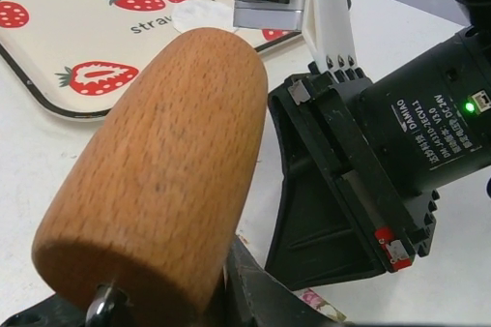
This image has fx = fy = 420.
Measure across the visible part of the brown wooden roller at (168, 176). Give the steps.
Physical span ≈ 3.2 cm
Opposite edges: (91, 140), (241, 211)
Apparent span = √((241 - 91)² + (211 - 140)²) = 166 px
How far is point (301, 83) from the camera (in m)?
0.176
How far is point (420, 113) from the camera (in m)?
0.166
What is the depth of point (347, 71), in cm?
20.2
